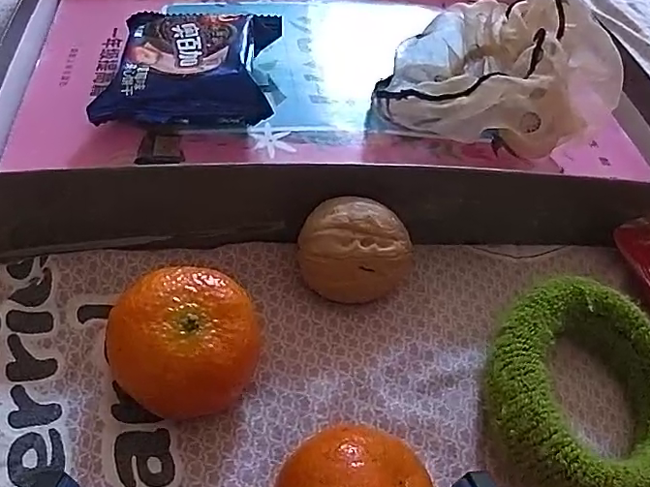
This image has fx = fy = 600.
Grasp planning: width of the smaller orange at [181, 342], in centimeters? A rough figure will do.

~4 cm

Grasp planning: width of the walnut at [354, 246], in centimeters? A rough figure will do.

~3 cm

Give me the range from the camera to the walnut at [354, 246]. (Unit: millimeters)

~168 mm

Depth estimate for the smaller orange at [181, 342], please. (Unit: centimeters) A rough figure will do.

~14 cm

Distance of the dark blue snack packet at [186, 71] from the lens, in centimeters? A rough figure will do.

~20 cm

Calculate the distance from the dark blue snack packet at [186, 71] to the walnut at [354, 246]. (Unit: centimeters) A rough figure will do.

~10 cm

